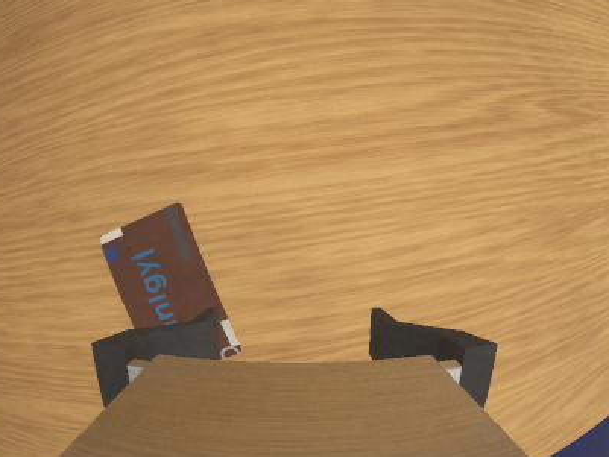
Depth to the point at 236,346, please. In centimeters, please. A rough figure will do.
17cm.

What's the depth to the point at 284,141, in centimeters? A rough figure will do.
16cm.

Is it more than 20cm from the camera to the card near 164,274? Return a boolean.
False

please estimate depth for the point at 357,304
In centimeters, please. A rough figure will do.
17cm.

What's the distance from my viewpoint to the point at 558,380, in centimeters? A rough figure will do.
18cm.

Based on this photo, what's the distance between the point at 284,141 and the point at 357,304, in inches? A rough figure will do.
4in.

